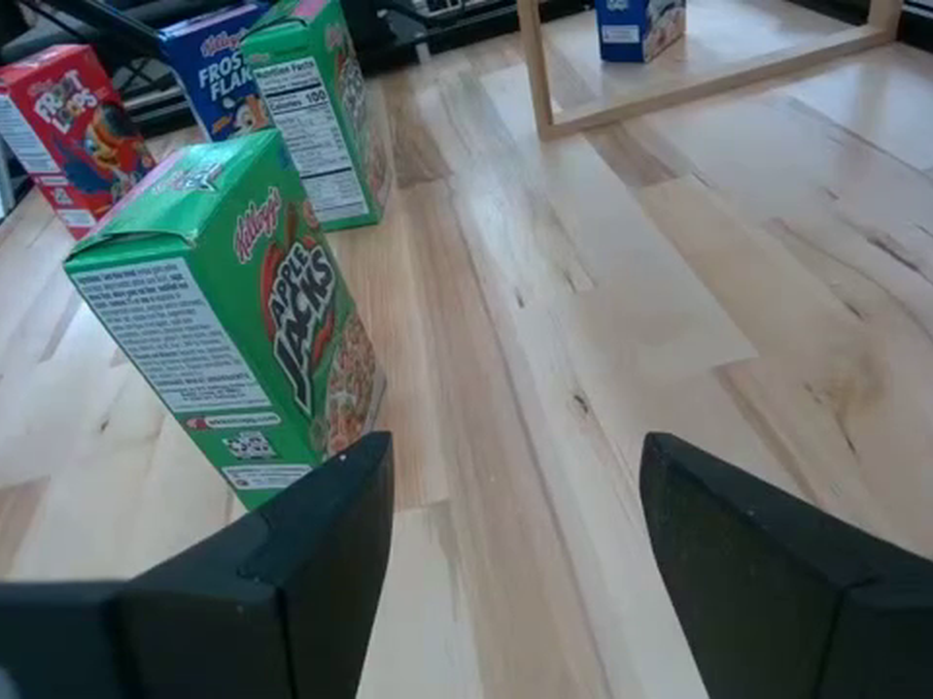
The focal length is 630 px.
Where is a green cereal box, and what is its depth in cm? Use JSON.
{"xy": [203, 270], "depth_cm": 17.0}
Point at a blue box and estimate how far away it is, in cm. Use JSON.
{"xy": [630, 45], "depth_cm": 52.3}
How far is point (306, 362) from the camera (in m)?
0.220
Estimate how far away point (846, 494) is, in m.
0.202
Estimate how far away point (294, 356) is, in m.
0.213
